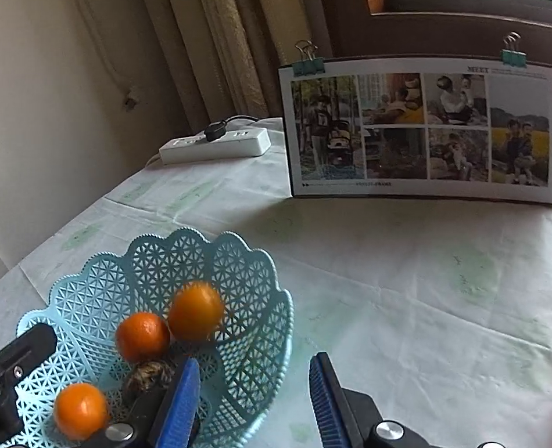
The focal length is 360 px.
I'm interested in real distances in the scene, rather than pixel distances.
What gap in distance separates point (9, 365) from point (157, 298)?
0.520 ft

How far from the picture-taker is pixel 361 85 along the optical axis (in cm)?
33.1

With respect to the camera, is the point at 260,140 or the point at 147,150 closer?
the point at 260,140

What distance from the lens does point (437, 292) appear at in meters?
0.24

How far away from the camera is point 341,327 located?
0.766ft

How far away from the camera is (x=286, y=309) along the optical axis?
0.18 metres

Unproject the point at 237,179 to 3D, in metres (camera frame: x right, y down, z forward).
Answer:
(-0.049, -0.059, 0.461)

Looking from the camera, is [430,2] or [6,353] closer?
[6,353]

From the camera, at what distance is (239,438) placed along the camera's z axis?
12.6 centimetres

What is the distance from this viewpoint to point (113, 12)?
0.71 meters

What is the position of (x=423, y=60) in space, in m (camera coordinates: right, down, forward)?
(0.143, -0.162, 0.301)

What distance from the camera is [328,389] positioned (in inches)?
3.64

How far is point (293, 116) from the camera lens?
1.197ft

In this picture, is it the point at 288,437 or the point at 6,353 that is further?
the point at 288,437

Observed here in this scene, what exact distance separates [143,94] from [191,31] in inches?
8.13

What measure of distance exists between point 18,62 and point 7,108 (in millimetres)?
106

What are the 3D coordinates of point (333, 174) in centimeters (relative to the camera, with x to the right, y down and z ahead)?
(6.0, -5.2, 36.9)

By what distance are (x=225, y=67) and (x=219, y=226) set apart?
55.5 centimetres

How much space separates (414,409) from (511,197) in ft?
0.82

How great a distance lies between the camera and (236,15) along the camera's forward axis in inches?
26.53

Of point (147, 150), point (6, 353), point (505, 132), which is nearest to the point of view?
point (6, 353)

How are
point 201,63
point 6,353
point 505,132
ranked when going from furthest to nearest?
point 201,63 > point 505,132 > point 6,353

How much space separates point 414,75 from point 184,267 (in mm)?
277
